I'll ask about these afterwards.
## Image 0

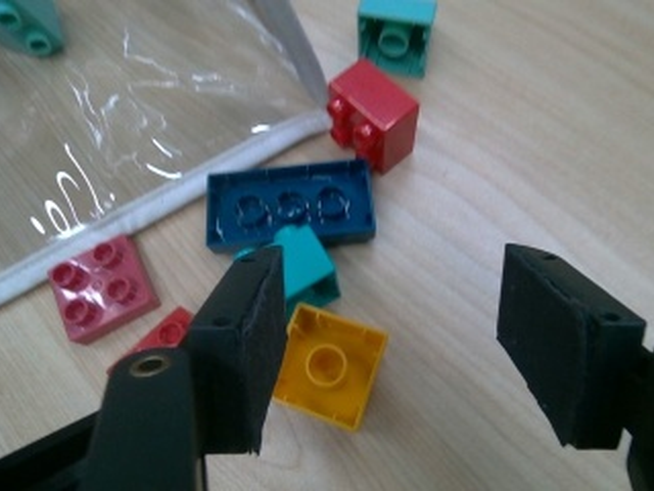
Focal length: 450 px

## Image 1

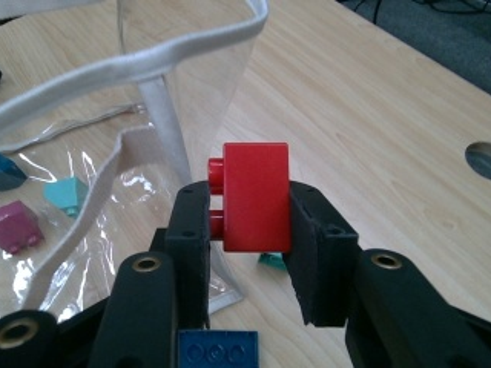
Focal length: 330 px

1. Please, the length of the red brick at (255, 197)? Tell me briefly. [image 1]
3.2 centimetres end to end.
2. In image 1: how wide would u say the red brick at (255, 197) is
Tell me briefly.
The red brick at (255, 197): about 1.9 centimetres.
